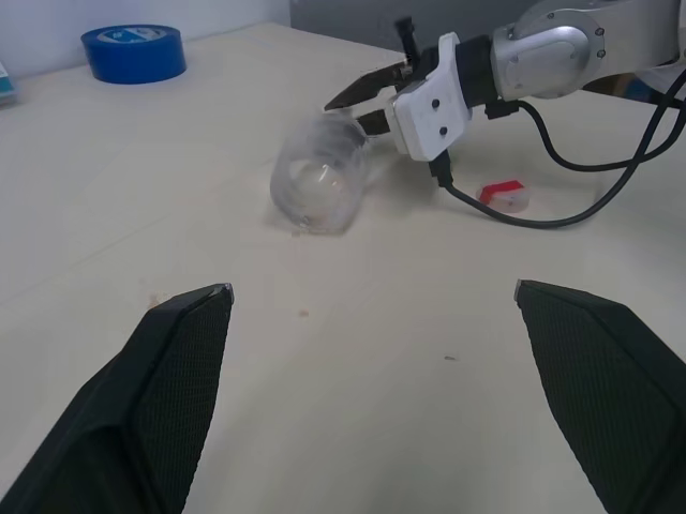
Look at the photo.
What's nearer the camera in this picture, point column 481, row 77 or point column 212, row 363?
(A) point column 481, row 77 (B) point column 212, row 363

(B)

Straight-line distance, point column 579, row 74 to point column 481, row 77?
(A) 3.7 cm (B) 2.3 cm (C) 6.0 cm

(C)

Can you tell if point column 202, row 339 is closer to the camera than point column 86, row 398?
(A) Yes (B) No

(B)

